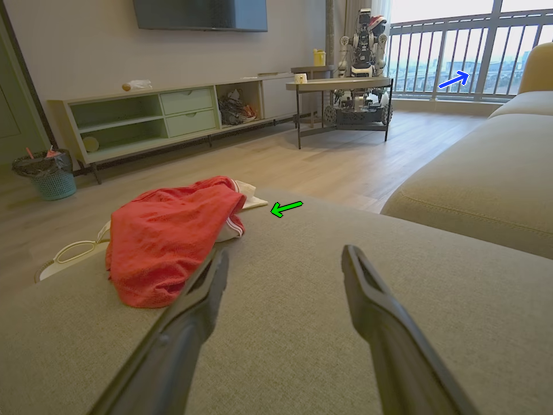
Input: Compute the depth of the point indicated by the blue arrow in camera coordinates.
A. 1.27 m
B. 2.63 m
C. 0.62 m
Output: B
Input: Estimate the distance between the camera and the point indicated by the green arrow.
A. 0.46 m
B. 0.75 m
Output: A
